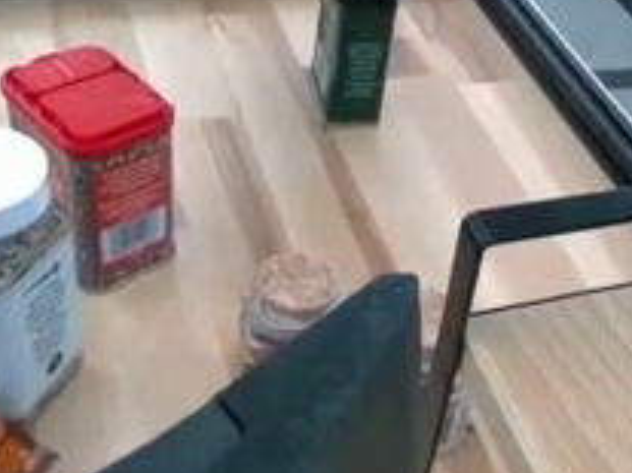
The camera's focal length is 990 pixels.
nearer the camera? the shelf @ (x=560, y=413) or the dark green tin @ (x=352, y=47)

the shelf

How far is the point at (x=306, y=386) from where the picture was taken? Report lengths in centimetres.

~8.0 cm

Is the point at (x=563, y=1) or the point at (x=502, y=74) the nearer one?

the point at (x=502, y=74)

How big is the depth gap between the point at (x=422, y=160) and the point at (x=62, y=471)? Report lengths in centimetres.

~15.0 cm

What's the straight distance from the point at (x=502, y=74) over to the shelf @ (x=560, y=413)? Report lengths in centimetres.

~40.7 cm

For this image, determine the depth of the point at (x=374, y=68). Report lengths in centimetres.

~53.5 cm

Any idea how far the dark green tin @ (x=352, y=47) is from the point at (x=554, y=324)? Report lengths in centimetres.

~30.3 cm

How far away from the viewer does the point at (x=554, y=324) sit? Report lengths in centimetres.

~25.1 cm

